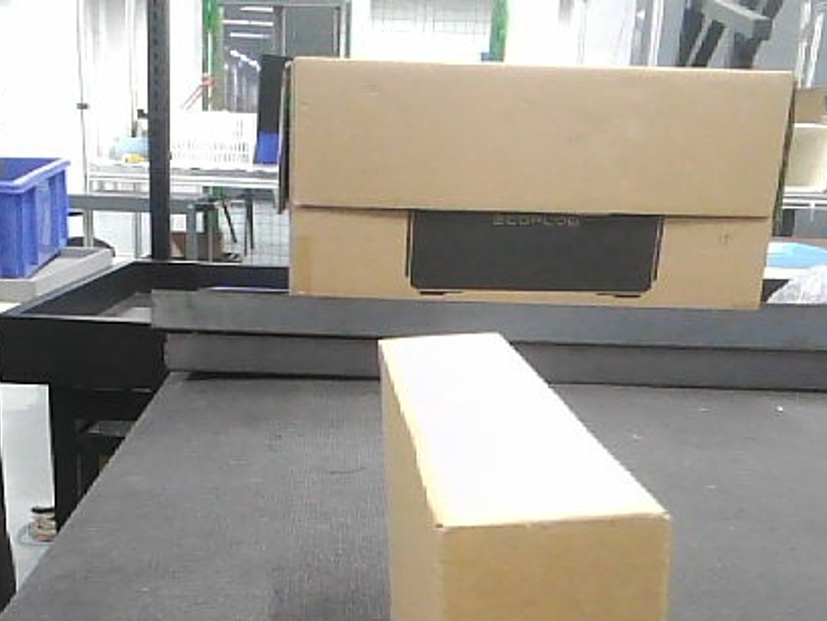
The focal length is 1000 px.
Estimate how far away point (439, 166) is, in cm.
92.7
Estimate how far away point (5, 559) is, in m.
0.915
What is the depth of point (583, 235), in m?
0.958
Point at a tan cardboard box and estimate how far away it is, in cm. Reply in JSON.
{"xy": [447, 181], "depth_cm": 93.2}
